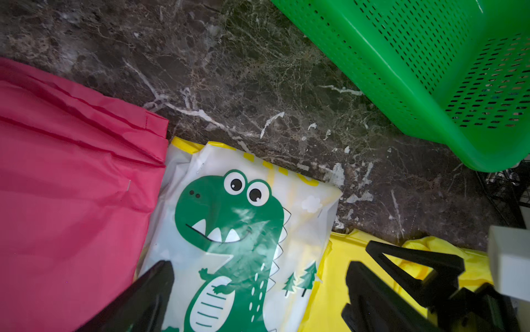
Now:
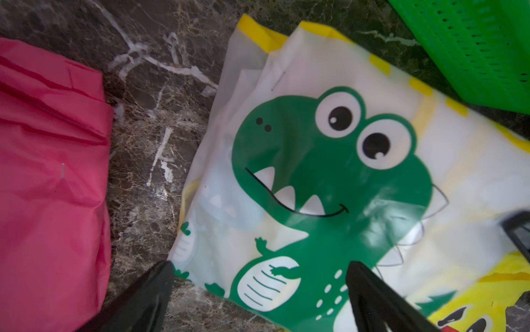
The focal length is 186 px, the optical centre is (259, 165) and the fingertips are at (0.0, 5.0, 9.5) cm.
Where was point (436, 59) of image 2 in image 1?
[376, 104]
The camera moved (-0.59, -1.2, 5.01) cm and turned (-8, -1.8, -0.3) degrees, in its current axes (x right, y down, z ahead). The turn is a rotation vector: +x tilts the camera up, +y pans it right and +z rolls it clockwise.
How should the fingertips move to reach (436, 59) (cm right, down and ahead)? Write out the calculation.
Match in image 1: (376, 104)
Lens distortion: small
With the camera's turn undone = (376, 104) rotated by (8, 1.8, 0.3) degrees = (392, 73)
Shift in x = 392 - 436 = -44 px
Pixels from centre = 392 - 259 = 133 px
Depth = (focal length * move right - pixels from centre * move ahead) / shift = (186 * (-0.59) - 133 * 5.01) / (-44) = (-109.74 - 666.33) / (-44) = -776.07 / (-44) = 17.6 cm
Right of the camera ≈ 16.8 cm
Down from the camera ≈ -9.4 cm
From the fingertips = (right, down, depth) - fingertips = (16.8, -9.4, 17.6) - (0.0, 5.0, 9.5) = (16.8, -14.4, 8.1) cm
Would closing now pinch that exact spot? no
